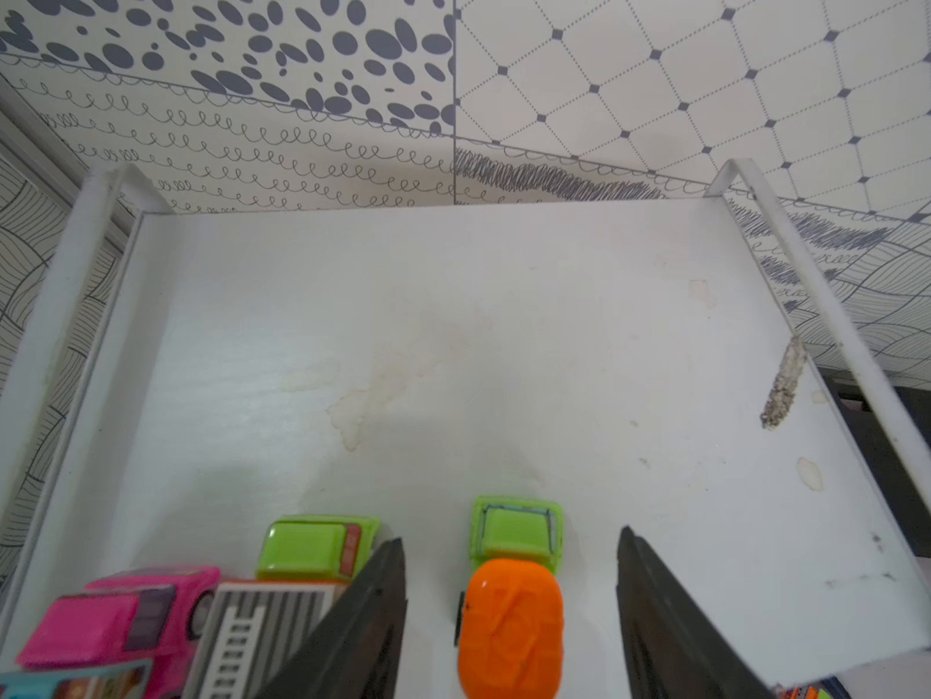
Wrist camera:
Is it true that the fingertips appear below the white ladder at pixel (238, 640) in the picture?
No
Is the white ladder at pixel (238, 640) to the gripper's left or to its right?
Left
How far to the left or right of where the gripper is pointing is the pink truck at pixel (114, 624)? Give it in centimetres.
Left 9.1 centimeters
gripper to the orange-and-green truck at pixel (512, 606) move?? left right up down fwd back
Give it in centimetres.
Right 0.0 centimeters; down 0.8 centimeters; back 0.5 centimeters
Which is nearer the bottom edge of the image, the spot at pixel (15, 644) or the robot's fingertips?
The spot at pixel (15, 644)
